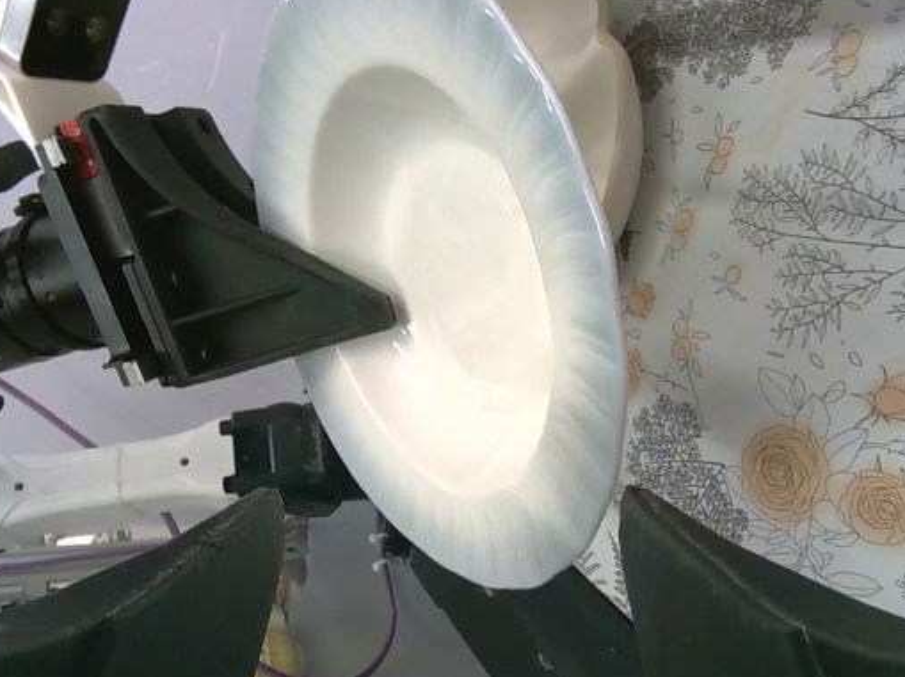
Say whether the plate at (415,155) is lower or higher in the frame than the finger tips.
higher
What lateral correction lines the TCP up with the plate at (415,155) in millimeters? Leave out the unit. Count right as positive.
-12
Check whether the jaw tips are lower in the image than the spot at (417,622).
no
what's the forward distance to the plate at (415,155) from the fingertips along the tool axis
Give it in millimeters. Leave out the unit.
117
